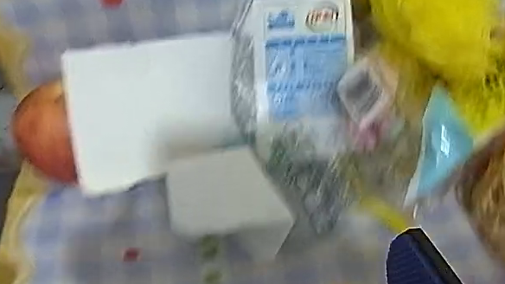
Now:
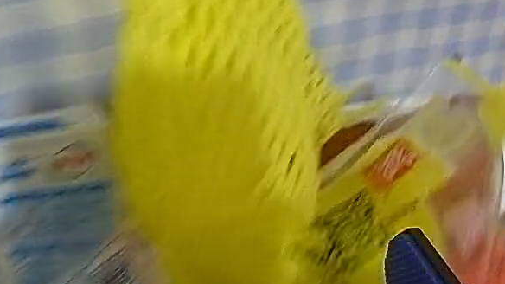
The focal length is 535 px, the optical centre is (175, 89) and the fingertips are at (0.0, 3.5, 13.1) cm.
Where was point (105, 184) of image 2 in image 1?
[343, 37]
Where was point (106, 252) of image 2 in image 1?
[351, 71]
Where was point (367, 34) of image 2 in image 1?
out of view
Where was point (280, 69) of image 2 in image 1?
out of view
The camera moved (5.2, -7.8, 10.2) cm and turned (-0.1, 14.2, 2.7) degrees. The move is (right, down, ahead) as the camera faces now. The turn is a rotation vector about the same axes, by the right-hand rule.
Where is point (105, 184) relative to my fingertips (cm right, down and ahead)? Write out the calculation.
Same point in image 1: (343, 37)
Lens distortion: small
With the camera's turn undone = (343, 37) rotated by (0.1, -14.2, -2.7) degrees = (203, 34)
Parallax in y = 34 - 184 = -150 px
Pixels from centre = 34 - 89 = -55 px
Depth = (focal length · move down - pixels from centre · move ahead) / parallax = (535 · (-7.8) - (-55) · 10.2) / (-150) = (-4173 - (-561)) / (-150) = -3612 / (-150) = 24.1 cm
Right of the camera = (x - centre x) · depth / focal length = (105 - 175) · 24.1 / 535 = -3.2 cm
Down from the camera = (y - centre y) · depth / focal length = (184 - 89) · 24.1 / 535 = 4.3 cm
Offset = (right, down, depth) - fingertips = (-3.2, 4.3, 24.1) - (0.0, 3.5, 13.1) = (-3.2, 0.8, 11.0) cm
Would closing now pinch that exact spot? no
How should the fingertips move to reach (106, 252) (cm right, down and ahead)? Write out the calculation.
Same point in image 1: (351, 71)
Lens distortion: small
With the camera's turn undone = (351, 71) rotated by (0.1, -14.2, -2.7) degrees = (212, 66)
Parallax in y = 66 - 252 = -186 px
Pixels from centre = 66 - 89 = -23 px
Depth = (focal length · move down - pixels from centre · move ahead) / parallax = (535 · (-7.8) - (-23) · 10.2) / (-186) = (-4173 - (-234.6)) / (-186) = -3938.4 / (-186) = 21.2 cm
Right of the camera ≈ -2.8 cm
Down from the camera ≈ 6.7 cm
Offset = (right, down, depth) - fingertips = (-2.8, 6.7, 21.2) - (0.0, 3.5, 13.1) = (-2.8, 3.2, 8.1) cm
Would closing now pinch that exact spot? no
